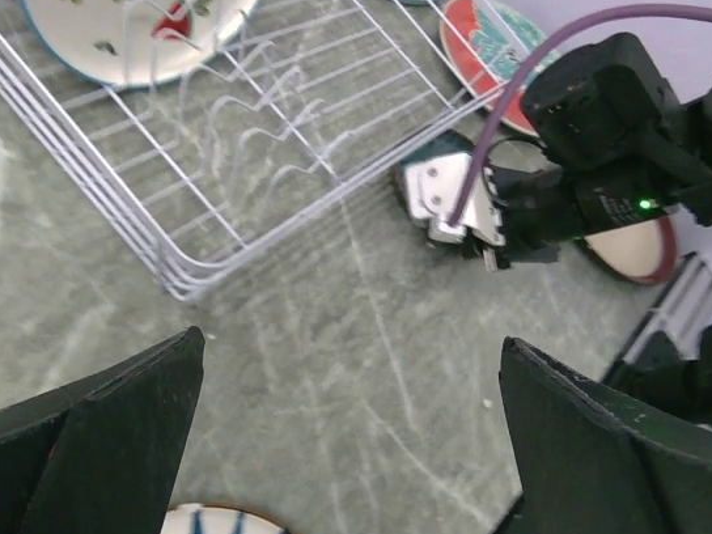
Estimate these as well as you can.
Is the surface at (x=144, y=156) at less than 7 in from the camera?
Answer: no
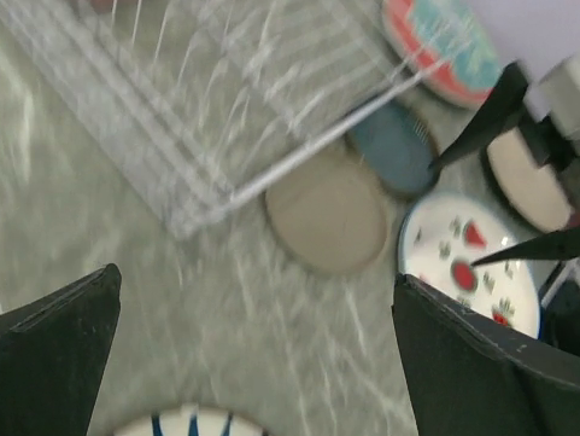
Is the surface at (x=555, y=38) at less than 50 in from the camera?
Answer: yes
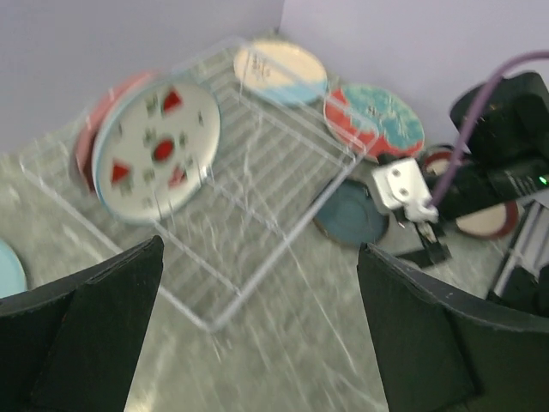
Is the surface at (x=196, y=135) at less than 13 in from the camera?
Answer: no
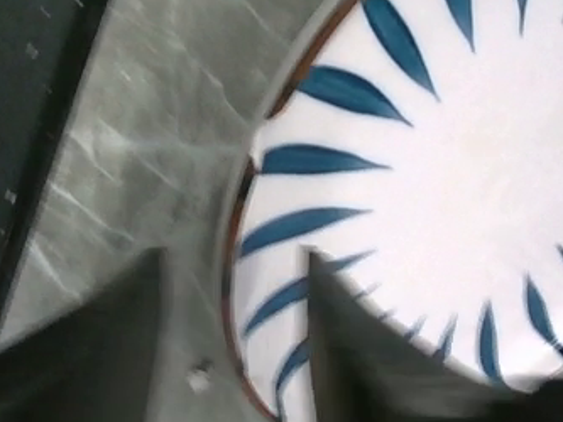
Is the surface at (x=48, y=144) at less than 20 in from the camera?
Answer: yes
